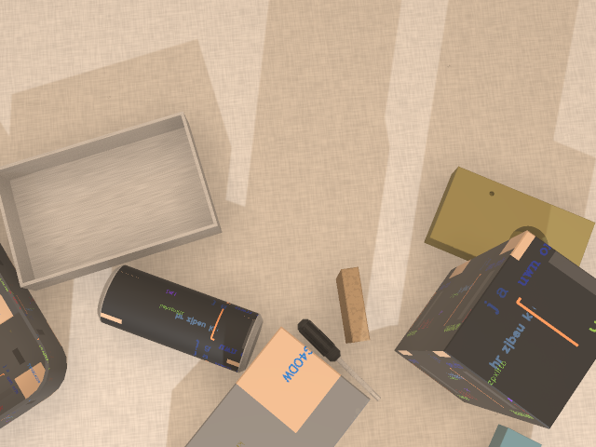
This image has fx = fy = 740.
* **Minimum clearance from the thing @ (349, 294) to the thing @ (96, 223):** 11.2 centimeters
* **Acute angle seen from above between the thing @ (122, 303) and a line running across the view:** 20 deg
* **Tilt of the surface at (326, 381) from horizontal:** 0 deg
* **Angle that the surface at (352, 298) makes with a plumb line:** 90 deg
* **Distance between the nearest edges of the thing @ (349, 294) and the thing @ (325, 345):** 0.8 centimeters
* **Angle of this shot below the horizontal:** 80 deg
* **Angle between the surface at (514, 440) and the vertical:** 90 deg
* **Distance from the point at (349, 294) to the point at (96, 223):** 25.0 centimeters
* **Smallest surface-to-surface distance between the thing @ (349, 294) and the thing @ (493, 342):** 3.0 centimeters
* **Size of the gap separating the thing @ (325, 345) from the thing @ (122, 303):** 3.2 centimeters
